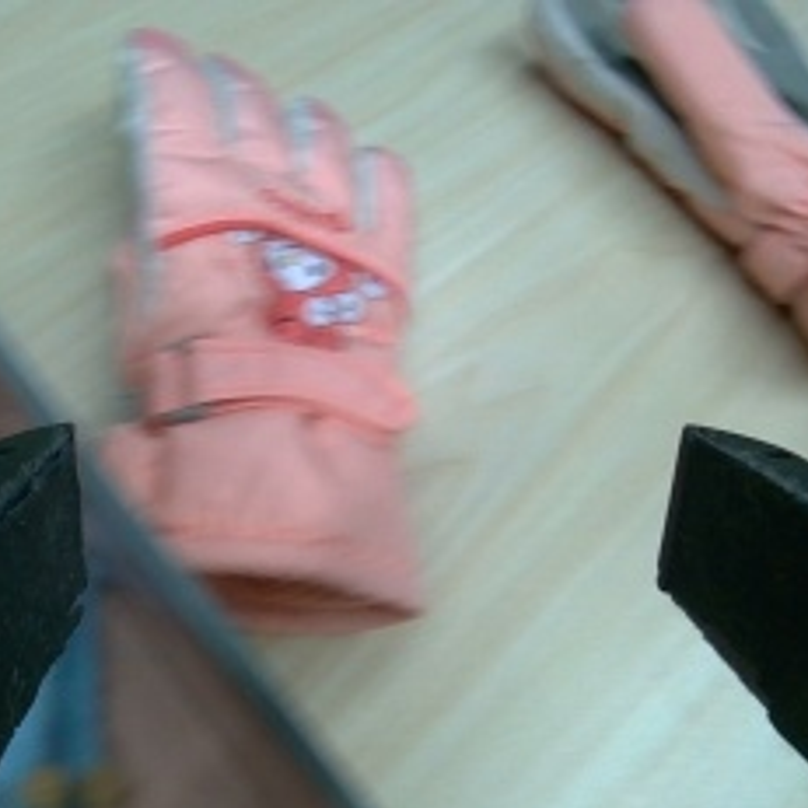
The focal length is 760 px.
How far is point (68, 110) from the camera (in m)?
0.30
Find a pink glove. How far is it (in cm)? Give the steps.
Position in the image: (264, 267)
Endpoints: (121, 334), (401, 329)
Apparent span = sqrt((401 - 121)**2 + (334 - 329)**2) = 280 px
True span ~ 8.6 cm
Depth = focal length * true span / apparent span = 760 * 8.6 / 280 = 23.3 cm
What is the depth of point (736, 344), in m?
0.28
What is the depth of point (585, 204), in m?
0.31
